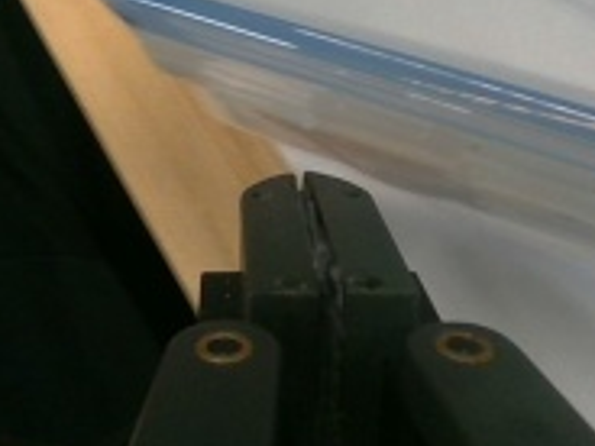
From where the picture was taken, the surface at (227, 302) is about 8.8cm away.
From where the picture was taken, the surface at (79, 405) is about 23.3cm away.
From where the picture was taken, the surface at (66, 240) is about 26.0cm away.
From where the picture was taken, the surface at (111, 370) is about 23.7cm away.
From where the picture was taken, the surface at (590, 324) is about 13.8cm away.
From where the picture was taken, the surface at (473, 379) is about 6.7cm away.
